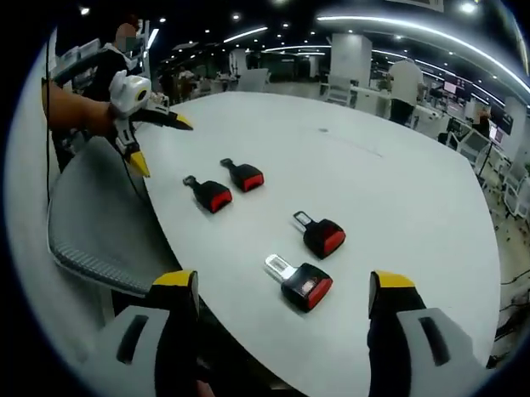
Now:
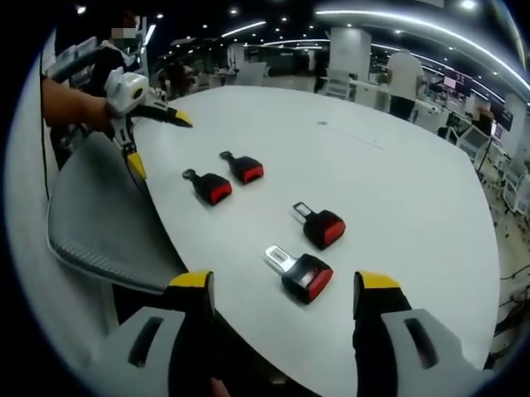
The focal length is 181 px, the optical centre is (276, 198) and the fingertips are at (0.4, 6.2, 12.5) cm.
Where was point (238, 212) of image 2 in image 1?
[239, 221]
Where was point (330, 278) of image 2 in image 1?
[329, 287]
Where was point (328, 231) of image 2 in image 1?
[328, 240]
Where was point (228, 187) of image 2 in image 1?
[228, 195]
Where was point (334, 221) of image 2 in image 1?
[334, 230]
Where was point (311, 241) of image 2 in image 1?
[311, 250]
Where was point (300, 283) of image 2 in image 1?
[299, 292]
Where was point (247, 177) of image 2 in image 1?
[247, 185]
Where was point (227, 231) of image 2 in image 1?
[228, 239]
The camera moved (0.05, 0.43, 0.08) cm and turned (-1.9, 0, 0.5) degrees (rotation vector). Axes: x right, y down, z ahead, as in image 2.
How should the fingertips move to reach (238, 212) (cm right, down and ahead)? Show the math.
Match in image 1: (239, 221)
Lens distortion: small
With the camera's turn undone = (239, 221) rotated by (1.9, 0, -0.5) degrees = (239, 215)
Disparity in y = 215 − 212 = 3 px, too small to triangulate
Depth ≈ 31.7 cm
Right of the camera ≈ -6.7 cm
Down from the camera ≈ 2.6 cm
Offset = (right, down, depth) − fingertips = (-6.7, 2.6, 31.7) − (0.4, 6.2, 12.5) = (-7.1, -3.6, 19.2) cm
Between the fingers? no
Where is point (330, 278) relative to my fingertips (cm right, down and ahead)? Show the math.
Match in image 1: (329, 287)
Lens distortion: too large to triangulate
Depth ≈ 20.9 cm
Right of the camera ≈ 7.0 cm
Down from the camera ≈ 10.3 cm
Offset = (right, down, depth) − fingertips = (7.0, 10.3, 20.9) − (0.4, 6.2, 12.5) = (6.6, 4.1, 8.4) cm
Between the fingers? no
